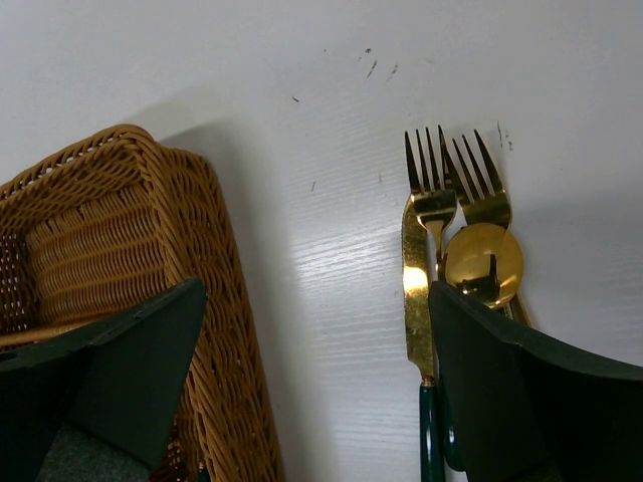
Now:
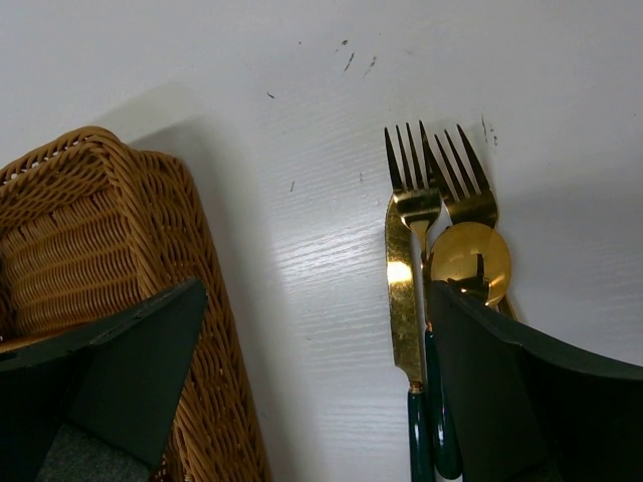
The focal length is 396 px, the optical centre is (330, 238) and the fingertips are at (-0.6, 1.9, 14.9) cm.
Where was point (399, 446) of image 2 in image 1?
[410, 438]
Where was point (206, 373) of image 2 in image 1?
[225, 362]
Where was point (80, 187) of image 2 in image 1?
[109, 182]
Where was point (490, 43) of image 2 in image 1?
[507, 54]
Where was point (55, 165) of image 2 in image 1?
[89, 160]
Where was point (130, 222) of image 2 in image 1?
[160, 215]
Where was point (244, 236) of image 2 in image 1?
[265, 233]
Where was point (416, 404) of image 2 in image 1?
[428, 397]
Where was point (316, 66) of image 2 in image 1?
[340, 73]
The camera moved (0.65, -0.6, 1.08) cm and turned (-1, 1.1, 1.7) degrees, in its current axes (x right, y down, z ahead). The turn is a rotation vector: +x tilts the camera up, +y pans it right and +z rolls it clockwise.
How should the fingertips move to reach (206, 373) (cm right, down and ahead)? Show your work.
Same point in image 1: (225, 362)
Lens distortion: small
Without the rotation = (225, 362) rotated by (1, -1.1, -1.7) degrees = (221, 358)
Shift in x = 221 - 206 = 15 px
Pixels from centre = 221 - 330 = -109 px
Depth = (focal length * move right - pixels from centre * move ahead) / shift = (396 * 0.65 - (-109) * 1.08) / 15 = (257.4 - (-117.72)) / 15 = 375.12 / 15 = 25.0 cm
Right of the camera = (x - centre x) * depth / focal length = (206 - 330) * 25.0 / 396 = -7.8 cm
Down from the camera = (y - centre y) * depth / focal length = (373 - 238) * 25.0 / 396 = 8.5 cm
Offset = (right, down, depth) - fingertips = (-7.8, 8.5, 25.0) - (-0.6, 1.9, 14.9) = (-7.2, 6.6, 10.1) cm
Between the fingers? no
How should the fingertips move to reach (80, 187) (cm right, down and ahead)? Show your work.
Same point in image 1: (109, 182)
Lens distortion: small
Without the rotation = (109, 182) rotated by (1, -1.1, -1.7) degrees = (97, 181)
Shift in x = 97 - 80 = 17 px
Pixels from centre = 97 - 330 = -233 px
Depth = (focal length * move right - pixels from centre * move ahead) / shift = (396 * 0.65 - (-233) * 1.08) / 17 = (257.4 - (-251.64)) / 17 = 509.04 / 17 = 29.9 cm
Right of the camera: about -19.1 cm
Down from the camera: about -3.9 cm
Offset = (right, down, depth) - fingertips = (-19.1, -3.9, 29.9) - (-0.6, 1.9, 14.9) = (-18.5, -5.8, 15.0) cm
Between the fingers? no
